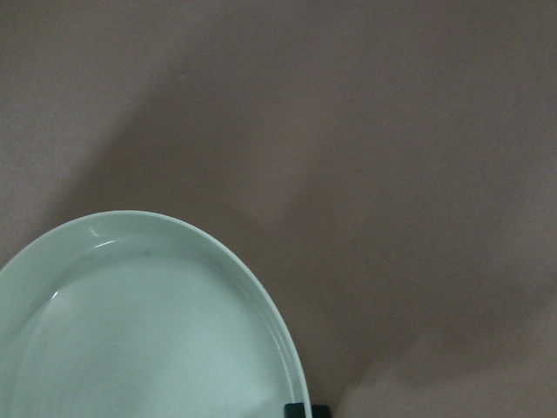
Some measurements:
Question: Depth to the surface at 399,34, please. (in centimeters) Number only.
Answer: 18.0

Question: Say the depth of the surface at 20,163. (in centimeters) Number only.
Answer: 23.3

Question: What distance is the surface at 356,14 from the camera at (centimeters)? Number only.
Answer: 18.6

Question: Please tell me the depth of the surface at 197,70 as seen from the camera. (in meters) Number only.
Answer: 0.206

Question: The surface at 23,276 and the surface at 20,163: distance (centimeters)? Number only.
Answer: 7.4

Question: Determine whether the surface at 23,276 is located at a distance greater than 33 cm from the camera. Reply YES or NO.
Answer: NO

